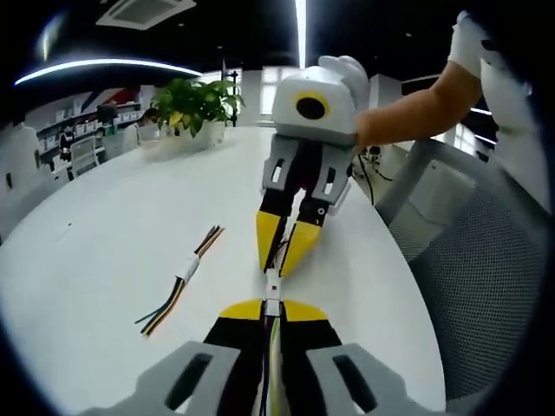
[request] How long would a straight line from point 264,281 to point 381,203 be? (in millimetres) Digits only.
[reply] 264
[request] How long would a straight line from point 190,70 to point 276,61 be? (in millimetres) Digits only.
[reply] 2726
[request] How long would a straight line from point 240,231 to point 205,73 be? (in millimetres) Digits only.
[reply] 6619
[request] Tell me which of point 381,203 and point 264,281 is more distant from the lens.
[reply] point 381,203
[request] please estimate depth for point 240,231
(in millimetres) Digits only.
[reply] 230
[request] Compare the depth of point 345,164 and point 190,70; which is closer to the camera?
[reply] point 345,164
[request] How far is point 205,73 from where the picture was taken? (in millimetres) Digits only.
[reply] 4324
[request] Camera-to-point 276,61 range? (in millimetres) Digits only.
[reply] 3904
